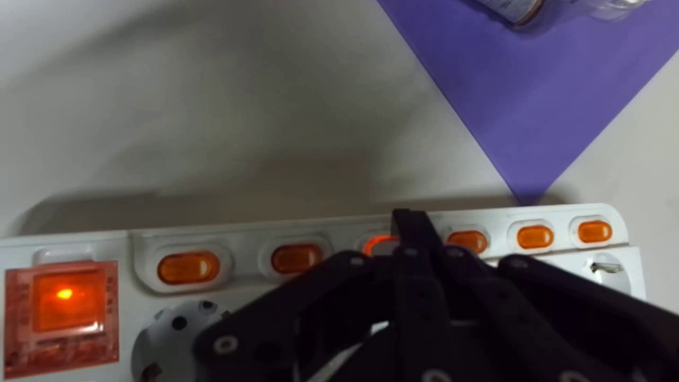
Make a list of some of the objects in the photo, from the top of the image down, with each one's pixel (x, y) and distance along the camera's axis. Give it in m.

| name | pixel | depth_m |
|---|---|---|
| purple paper sheet | [533, 104] | 0.265 |
| white power strip | [155, 316] | 0.140 |

